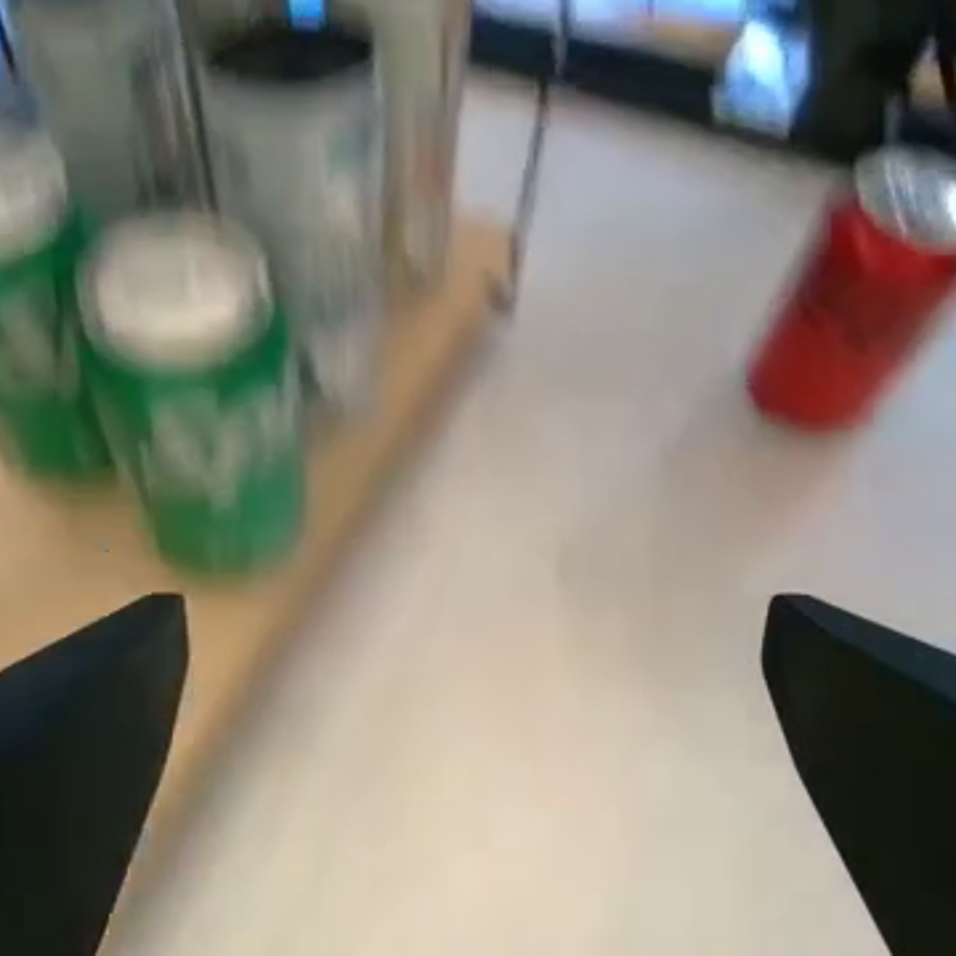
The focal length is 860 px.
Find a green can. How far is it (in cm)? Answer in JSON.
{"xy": [189, 343], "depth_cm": 23.4}
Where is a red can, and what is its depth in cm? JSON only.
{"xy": [904, 240], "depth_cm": 33.9}
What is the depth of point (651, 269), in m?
0.507
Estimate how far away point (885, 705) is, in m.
0.080
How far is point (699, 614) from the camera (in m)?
0.377
